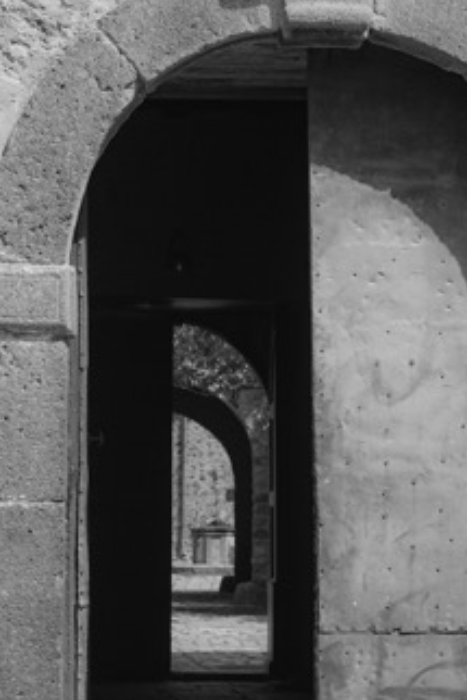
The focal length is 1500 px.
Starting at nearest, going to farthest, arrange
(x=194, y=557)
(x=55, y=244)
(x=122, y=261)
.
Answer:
(x=55, y=244) < (x=122, y=261) < (x=194, y=557)

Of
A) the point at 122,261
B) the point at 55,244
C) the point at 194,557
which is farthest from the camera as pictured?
the point at 194,557

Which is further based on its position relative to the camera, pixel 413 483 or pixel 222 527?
pixel 222 527

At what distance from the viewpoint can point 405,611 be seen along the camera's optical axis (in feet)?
14.7

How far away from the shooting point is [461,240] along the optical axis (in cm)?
460

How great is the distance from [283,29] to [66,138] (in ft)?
2.37

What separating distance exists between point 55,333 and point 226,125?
15.4ft

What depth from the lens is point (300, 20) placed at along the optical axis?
435 centimetres

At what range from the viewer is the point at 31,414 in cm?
424

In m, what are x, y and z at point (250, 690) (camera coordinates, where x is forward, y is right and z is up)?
(8.85, 0.10, -1.98)

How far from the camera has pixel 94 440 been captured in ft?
30.2

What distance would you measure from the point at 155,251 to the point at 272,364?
1066mm

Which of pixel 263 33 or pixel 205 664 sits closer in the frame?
pixel 263 33

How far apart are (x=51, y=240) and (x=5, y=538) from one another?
855mm

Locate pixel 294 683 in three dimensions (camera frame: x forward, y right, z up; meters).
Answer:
(8.95, 0.36, -1.96)

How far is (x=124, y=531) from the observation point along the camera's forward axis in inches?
365

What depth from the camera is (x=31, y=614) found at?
421 cm

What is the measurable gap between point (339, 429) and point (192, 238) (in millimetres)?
4458

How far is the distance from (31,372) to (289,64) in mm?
1460

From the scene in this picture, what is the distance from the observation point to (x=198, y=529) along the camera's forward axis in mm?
24690

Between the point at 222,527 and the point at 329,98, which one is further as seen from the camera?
the point at 222,527

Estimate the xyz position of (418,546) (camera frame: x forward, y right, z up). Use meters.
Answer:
(4.52, 0.55, -0.58)

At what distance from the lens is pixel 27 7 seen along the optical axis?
4.36 meters
